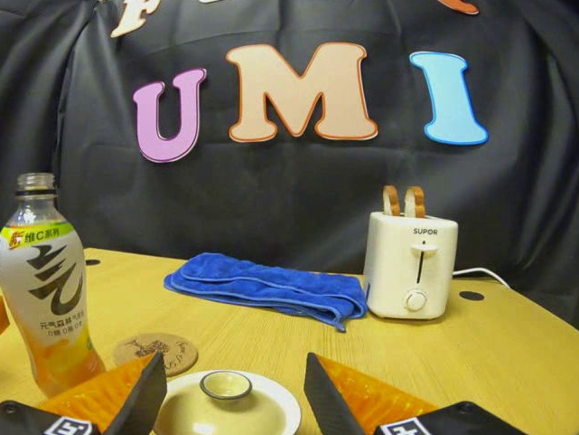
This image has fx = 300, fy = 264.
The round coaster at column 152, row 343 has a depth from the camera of 273 millimetres.
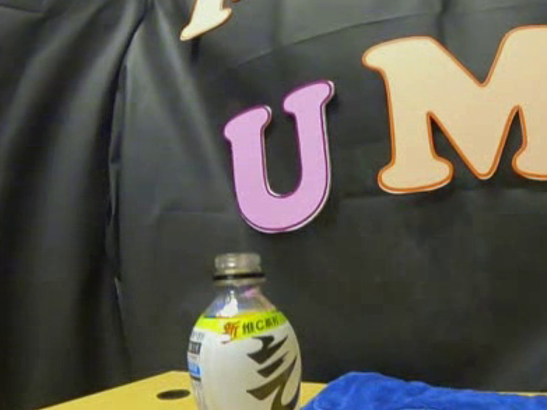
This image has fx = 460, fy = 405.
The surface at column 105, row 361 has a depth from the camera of 1069 millimetres.
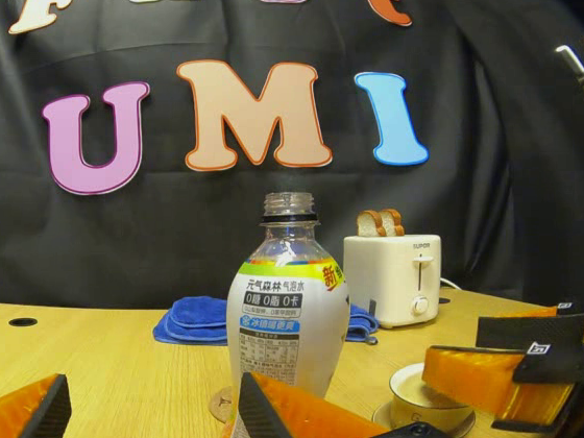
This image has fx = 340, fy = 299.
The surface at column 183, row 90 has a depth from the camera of 751 millimetres.
